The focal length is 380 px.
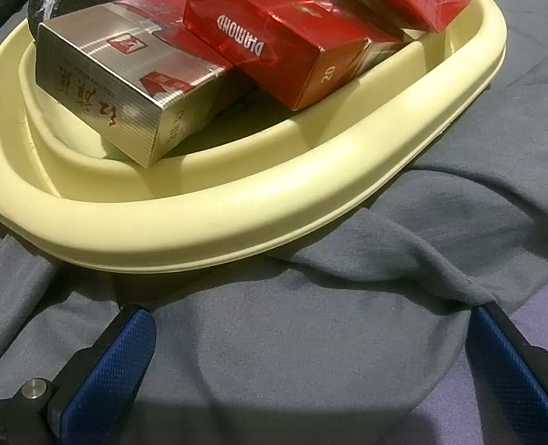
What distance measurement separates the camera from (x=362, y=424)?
8.9cm

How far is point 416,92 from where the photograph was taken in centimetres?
10.3

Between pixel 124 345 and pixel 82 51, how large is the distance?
8.0 centimetres

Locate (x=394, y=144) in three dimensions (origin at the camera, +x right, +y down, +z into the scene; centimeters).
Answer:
(3.1, -2.0, 9.5)

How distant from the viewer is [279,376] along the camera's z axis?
97 millimetres

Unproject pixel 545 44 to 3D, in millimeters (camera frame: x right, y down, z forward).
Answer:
(208, -135, 213)

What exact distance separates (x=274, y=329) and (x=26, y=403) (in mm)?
69

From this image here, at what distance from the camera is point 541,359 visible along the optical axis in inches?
2.69

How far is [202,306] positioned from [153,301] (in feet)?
0.056

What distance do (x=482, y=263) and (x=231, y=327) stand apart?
0.082 m

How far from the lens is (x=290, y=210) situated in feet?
0.288

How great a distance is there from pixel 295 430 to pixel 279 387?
0.041 ft

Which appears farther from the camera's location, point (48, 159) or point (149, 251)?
point (48, 159)

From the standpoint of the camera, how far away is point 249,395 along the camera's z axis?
93mm

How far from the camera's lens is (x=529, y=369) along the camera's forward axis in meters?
0.068

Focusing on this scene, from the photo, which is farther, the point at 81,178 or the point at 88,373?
the point at 81,178

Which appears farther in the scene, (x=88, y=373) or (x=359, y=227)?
(x=359, y=227)

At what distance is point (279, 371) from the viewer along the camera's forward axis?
9.8cm

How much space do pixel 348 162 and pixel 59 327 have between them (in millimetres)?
100

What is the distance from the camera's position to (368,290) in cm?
11.0

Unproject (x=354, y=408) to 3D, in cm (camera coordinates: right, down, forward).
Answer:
(2.0, 5.0, 9.1)
